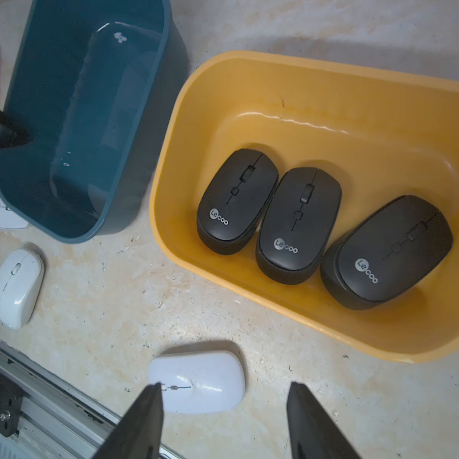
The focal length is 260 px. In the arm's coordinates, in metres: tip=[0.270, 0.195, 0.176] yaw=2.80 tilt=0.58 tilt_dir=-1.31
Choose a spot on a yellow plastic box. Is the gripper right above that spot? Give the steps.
Yellow plastic box: at (442, 140)
Spot straight below the gripper: (275, 315)
Offset right in the picture ≈ 0.114 m
Offset up in the picture ≈ 0.120 m
Picture right, in the arm's axes = (cos(yaw), sin(yaw)) = (cos(2.80), sin(2.80)) = (-0.942, 0.335)
Picture up, in the arm's axes = (-sin(yaw), cos(yaw)) = (-0.335, -0.942)
Move = offset right · picture right + offset up · picture up = 0.114 · (-0.942, 0.335) + 0.120 · (-0.335, -0.942) = (-0.148, -0.075) m
Target = tip + move = (0.270, 0.195) + (-0.148, -0.075) = (0.122, 0.120) m
Distance to move = √((-0.148)² + (-0.075)²) = 0.166 m
Lined up (within 0.02 m)? 0.166 ≥ 0.02, so no
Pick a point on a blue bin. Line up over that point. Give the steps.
Blue bin: at (100, 72)
Spot straight below the gripper: (275, 315)
Offset right in the picture ≈ -0.222 m
Offset up in the picture ≈ 0.240 m
Picture right, in the arm's axes = (cos(yaw), sin(yaw)) = (cos(2.80), sin(2.80)) = (-0.942, 0.335)
Picture up, in the arm's axes = (-sin(yaw), cos(yaw)) = (-0.335, -0.942)
Move = offset right · picture right + offset up · picture up = -0.222 · (-0.942, 0.335) + 0.240 · (-0.335, -0.942) = (0.129, -0.300) m
Target = tip + move = (0.270, 0.195) + (0.129, -0.300) = (0.399, -0.105) m
Distance to move = √(0.129² + (-0.300)²) = 0.327 m
Lined up before the move (within 0.02 m)? 0.327 ≥ 0.02, so no
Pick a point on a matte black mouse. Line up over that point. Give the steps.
Matte black mouse: at (297, 225)
Spot straight below the gripper: (275, 315)
Offset right in the picture ≈ 0.012 m
Offset up in the picture ≈ 0.063 m
Picture right, in the arm's axes = (cos(yaw), sin(yaw)) = (cos(2.80), sin(2.80)) = (-0.942, 0.335)
Picture up, in the arm's axes = (-sin(yaw), cos(yaw)) = (-0.335, -0.942)
Move = offset right · picture right + offset up · picture up = 0.012 · (-0.942, 0.335) + 0.063 · (-0.335, -0.942) = (-0.032, -0.055) m
Target = tip + move = (0.270, 0.195) + (-0.032, -0.055) = (0.238, 0.140) m
Distance to move = √((-0.032)² + (-0.055)²) = 0.064 m
Lined up before the move (within 0.02 m)? 0.064 ≥ 0.02, so no
